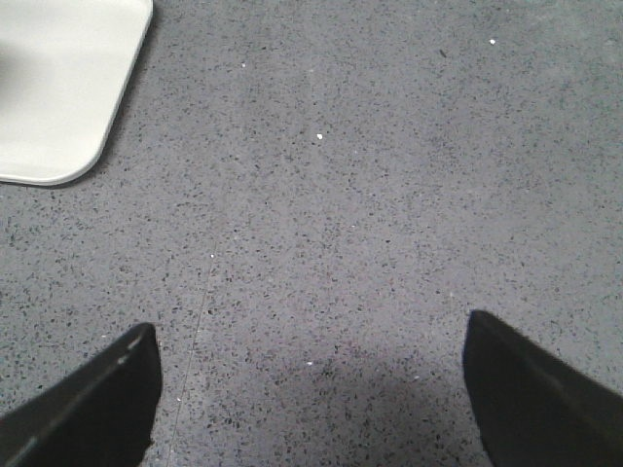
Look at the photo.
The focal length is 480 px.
Which is nearer to the camera, would you say: the spot at column 541, row 18 or the plate at column 58, row 88? Answer in a sentence.

In this photo, of the spot at column 541, row 18 and the plate at column 58, row 88, the one closer to the camera is the plate at column 58, row 88.

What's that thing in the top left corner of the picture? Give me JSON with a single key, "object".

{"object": "white tray or plate with rounded corners"}

what is distance of the spot at column 200, row 430 to the camera
Answer in a sentence.

Relative to the camera, the spot at column 200, row 430 sits at a depth of 27.1 cm.

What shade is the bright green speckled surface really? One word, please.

Grey

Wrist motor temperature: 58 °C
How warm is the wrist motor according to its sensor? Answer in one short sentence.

The wrist motor is at 58 °C.

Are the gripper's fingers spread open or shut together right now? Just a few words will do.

Open, fingers wide apart

Compute the norm of the vector from the plate at column 58, row 88 to the spot at column 139, row 98. Answer in a sentence.

The straight-line distance between the plate at column 58, row 88 and the spot at column 139, row 98 is 6.3 cm.

Does the spot at column 139, row 98 sit beyond the 90 cm mark from the camera? True or false?

False

